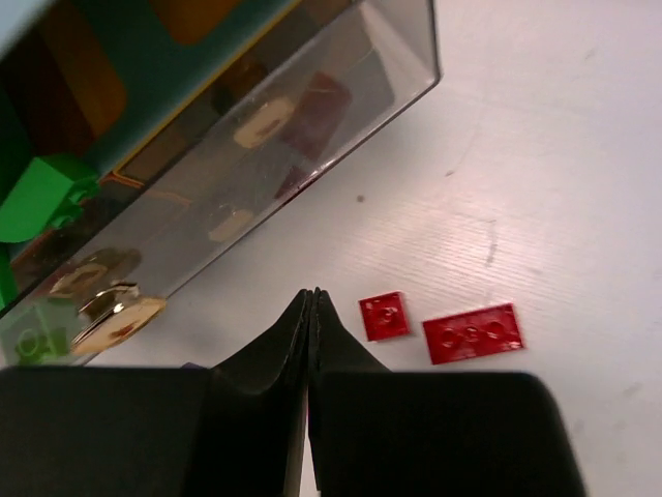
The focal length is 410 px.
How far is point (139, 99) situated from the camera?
0.221 m

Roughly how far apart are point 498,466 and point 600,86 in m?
0.352

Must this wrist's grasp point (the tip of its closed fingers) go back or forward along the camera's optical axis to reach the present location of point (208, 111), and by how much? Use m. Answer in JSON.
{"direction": "forward", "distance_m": 0.077}

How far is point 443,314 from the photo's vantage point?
12.30 inches

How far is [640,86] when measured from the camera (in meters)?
0.287

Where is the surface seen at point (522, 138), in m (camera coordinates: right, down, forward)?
(0.146, -0.089, 0.308)

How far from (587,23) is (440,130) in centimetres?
13.0

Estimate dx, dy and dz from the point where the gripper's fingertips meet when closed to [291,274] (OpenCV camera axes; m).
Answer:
(-0.029, 0.001, 0.206)

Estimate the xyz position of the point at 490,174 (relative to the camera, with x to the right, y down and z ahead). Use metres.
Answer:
(0.123, -0.062, 0.313)

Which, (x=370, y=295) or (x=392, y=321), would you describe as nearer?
(x=392, y=321)

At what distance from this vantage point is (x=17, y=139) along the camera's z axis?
239 millimetres

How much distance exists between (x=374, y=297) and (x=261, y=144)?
5.48 inches

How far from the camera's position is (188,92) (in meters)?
0.212

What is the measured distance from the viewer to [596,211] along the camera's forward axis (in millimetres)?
288

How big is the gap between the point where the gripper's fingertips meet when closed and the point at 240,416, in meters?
0.105

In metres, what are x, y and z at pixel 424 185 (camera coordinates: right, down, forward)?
(0.075, -0.056, 0.328)

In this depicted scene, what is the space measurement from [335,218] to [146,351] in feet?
0.747

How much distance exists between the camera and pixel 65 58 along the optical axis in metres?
0.241

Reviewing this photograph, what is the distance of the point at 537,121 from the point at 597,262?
11.3 centimetres

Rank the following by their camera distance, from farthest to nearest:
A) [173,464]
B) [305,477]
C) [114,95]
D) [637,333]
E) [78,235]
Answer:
1. [637,333]
2. [78,235]
3. [114,95]
4. [305,477]
5. [173,464]

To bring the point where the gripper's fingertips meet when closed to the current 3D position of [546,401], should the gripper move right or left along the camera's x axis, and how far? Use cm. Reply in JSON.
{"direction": "right", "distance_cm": 2.4}

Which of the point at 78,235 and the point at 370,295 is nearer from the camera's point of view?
the point at 78,235

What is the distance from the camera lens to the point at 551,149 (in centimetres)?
30.1

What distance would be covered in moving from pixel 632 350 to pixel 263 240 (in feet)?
0.962

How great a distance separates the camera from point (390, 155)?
0.339m

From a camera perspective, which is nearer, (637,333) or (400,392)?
(400,392)

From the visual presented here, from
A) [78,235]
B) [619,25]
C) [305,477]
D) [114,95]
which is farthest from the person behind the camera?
[619,25]
